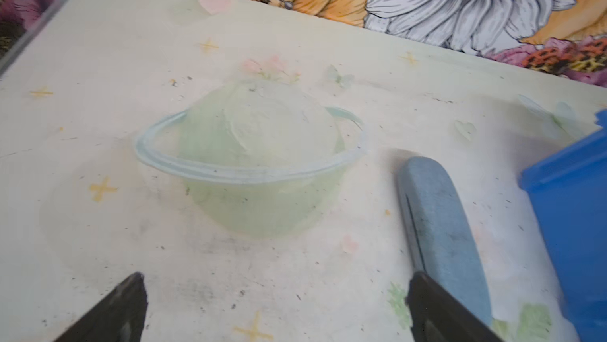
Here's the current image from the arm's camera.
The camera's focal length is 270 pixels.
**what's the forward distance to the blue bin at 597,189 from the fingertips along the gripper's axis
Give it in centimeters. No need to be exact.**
16 cm

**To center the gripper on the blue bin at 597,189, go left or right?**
right

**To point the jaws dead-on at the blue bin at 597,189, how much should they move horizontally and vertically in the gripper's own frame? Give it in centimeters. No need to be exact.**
right by 33 cm / down by 8 cm

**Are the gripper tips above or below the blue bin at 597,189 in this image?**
below

